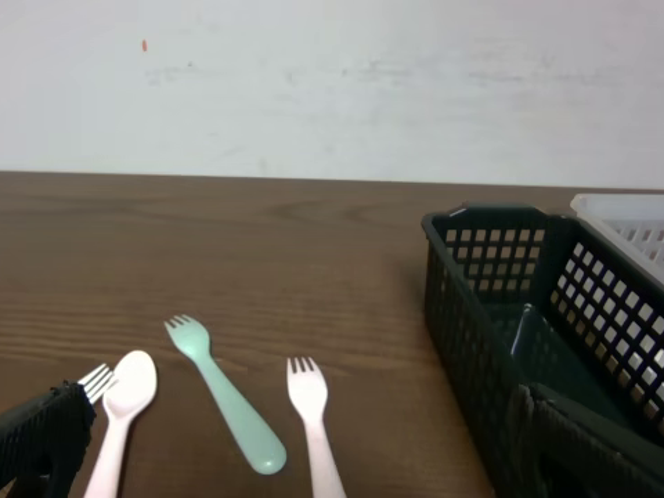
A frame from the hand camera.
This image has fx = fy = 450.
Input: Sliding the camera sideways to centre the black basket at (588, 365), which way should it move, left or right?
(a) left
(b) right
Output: b
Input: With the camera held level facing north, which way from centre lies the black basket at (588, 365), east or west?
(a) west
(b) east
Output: b
